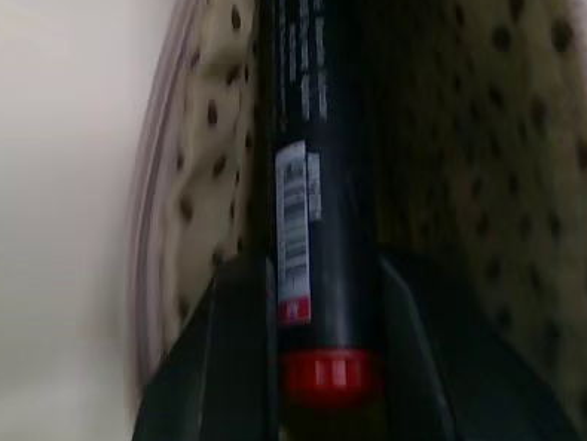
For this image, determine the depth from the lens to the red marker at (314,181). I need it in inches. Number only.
3.9

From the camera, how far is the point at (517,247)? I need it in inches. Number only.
3.5

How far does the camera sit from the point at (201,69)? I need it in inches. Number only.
4.0

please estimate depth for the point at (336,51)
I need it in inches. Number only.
4.3

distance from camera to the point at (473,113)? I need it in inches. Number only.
4.0

